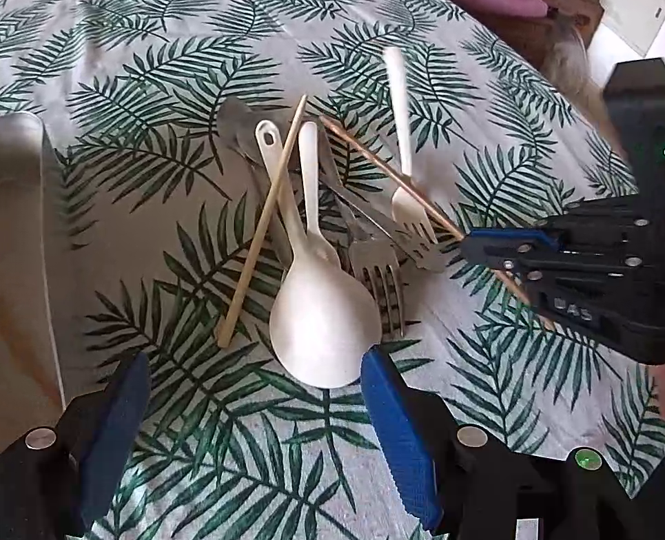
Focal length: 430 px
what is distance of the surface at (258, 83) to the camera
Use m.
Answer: 0.320 meters
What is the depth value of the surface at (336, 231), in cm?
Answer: 25.6 centimeters
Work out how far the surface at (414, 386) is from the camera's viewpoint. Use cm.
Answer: 21.4 centimeters
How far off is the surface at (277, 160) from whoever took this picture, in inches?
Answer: 10.4 inches
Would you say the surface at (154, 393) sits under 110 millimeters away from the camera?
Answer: no
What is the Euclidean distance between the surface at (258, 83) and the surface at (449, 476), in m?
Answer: 0.322 meters
